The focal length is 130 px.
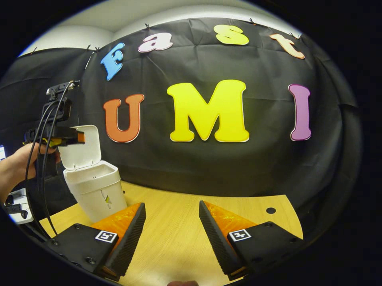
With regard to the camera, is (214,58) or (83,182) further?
(214,58)

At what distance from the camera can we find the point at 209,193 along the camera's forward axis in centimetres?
64.5

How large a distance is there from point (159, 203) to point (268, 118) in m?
0.70

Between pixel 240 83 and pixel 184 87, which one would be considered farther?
pixel 184 87

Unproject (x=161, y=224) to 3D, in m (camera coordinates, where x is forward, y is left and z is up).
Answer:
(0.423, 0.111, -0.390)

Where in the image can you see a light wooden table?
(180, 222)

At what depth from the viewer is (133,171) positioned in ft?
2.27

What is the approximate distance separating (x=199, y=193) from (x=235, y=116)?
48.1cm

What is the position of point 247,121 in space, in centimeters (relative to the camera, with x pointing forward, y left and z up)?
(50.5, -24.7, 10.6)

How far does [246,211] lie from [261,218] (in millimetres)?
93

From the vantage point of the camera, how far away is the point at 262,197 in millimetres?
596

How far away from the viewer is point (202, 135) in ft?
1.85

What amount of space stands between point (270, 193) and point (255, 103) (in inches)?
21.48

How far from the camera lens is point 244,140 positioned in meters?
0.52

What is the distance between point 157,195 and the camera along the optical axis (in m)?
0.65

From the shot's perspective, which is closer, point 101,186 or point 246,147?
point 101,186

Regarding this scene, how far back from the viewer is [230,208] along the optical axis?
54.0 cm

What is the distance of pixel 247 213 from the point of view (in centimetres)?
47.5
